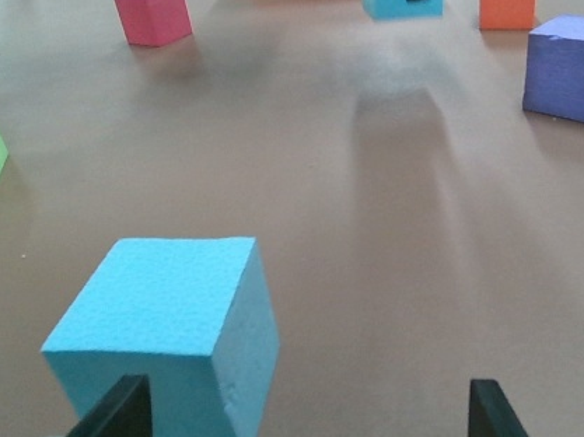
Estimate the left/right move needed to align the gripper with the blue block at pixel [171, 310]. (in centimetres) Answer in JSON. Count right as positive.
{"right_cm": -5.0}
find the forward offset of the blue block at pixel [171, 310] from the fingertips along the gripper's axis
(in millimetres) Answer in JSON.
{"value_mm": 24}
